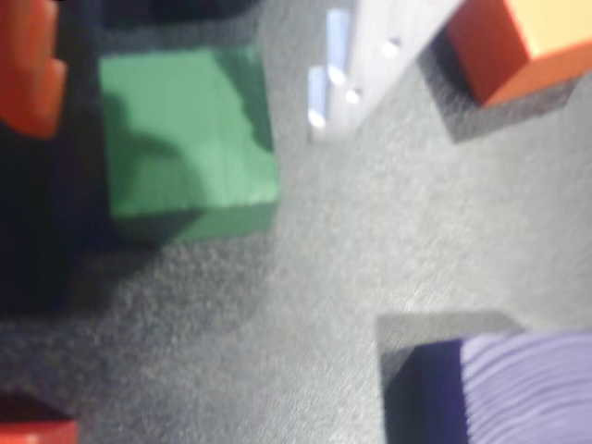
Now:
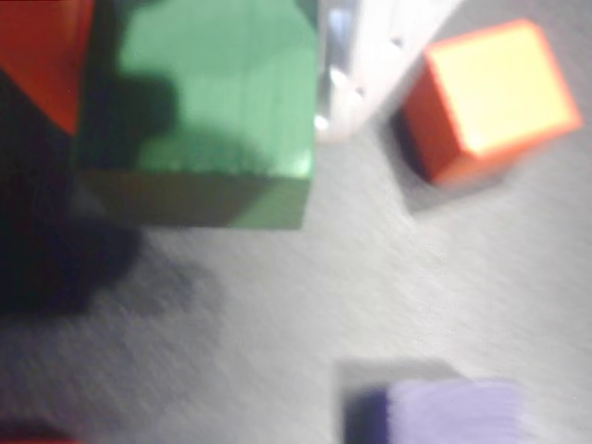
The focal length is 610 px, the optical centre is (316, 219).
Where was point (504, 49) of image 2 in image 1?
out of view
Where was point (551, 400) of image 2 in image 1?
out of view
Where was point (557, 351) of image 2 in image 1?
out of view
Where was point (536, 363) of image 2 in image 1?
out of view
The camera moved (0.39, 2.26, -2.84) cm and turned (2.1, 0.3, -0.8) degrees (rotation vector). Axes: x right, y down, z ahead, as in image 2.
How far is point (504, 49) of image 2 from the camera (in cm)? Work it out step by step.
In image 1: out of view, so can't triangulate
Depth by eye: about 10.0 cm
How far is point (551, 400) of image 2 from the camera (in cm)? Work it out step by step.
In image 1: out of view, so can't triangulate
Depth by eye: about 11.0 cm
